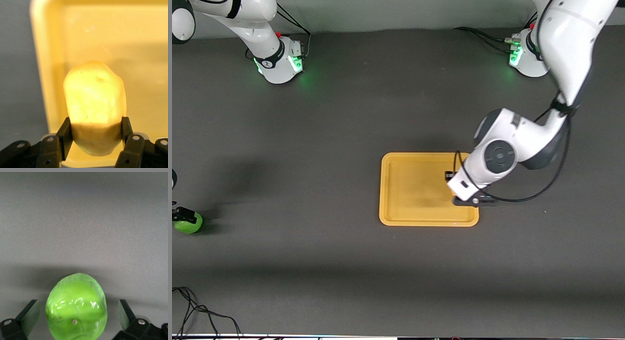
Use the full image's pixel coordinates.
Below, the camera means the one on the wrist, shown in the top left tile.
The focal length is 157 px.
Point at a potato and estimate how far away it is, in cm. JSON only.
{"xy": [95, 107], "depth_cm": 13.4}
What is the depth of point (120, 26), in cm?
20.8
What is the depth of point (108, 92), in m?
0.14
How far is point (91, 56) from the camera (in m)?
0.22
